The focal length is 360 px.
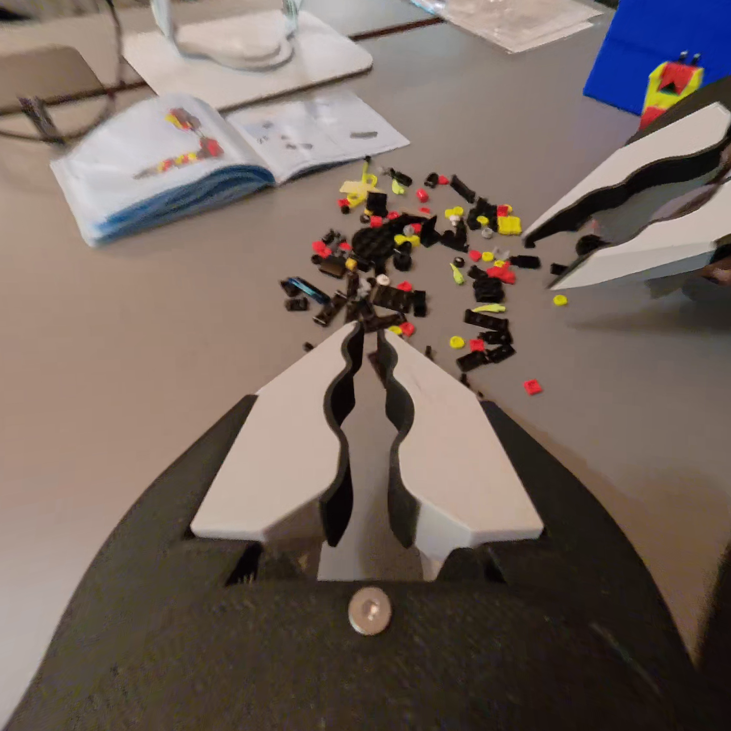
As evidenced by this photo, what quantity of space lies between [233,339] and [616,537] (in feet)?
0.66

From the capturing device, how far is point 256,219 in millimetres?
266

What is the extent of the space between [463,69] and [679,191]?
1.063 feet

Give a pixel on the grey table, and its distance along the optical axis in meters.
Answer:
(87, 354), 0.204 meters

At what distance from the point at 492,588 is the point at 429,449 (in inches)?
1.25

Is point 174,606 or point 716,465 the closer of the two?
point 174,606

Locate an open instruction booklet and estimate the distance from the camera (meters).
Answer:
(170, 159), 0.258 meters

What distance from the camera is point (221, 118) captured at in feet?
0.98

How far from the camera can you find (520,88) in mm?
389

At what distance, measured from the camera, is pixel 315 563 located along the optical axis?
0.15 metres

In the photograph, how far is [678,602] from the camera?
0.523ft

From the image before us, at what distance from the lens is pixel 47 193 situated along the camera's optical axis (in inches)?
10.46

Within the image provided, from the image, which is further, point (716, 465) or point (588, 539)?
point (716, 465)

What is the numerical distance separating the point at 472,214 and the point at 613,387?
0.16 metres

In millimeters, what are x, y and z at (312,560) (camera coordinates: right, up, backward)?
(-22, -81, -150)

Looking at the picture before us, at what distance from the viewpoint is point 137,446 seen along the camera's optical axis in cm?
18.1

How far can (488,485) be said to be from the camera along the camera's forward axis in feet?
0.23

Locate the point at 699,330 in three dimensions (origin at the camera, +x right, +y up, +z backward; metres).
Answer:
(0.227, 0.023, -0.237)

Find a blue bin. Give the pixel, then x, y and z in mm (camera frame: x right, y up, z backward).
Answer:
[699,20], at (288, 296, -300)

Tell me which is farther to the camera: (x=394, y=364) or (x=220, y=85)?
(x=220, y=85)
